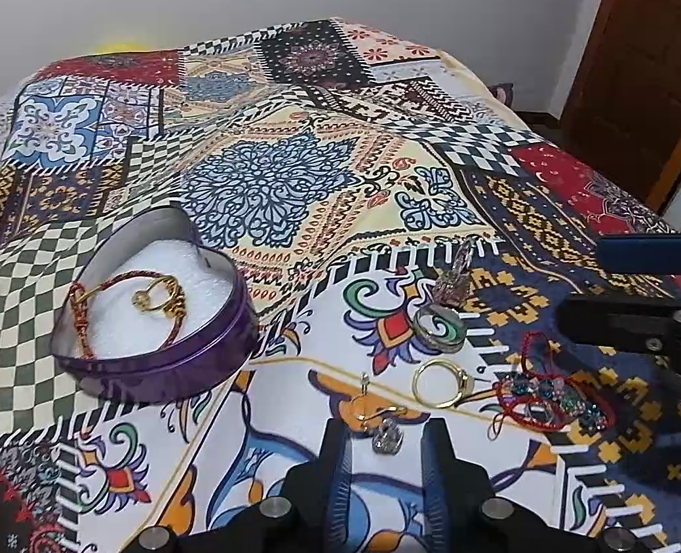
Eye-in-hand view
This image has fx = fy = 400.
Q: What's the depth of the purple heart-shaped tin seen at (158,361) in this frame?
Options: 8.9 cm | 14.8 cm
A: 14.8 cm
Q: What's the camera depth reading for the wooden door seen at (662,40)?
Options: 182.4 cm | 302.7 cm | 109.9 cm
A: 109.9 cm
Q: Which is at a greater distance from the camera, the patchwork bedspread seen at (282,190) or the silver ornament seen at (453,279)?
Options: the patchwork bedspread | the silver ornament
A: the patchwork bedspread
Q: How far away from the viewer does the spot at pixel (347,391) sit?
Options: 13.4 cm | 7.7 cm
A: 13.4 cm
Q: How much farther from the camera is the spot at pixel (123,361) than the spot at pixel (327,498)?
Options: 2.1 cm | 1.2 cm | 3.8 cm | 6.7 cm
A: 6.7 cm
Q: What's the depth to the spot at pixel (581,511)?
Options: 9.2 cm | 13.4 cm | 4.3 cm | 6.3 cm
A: 9.2 cm
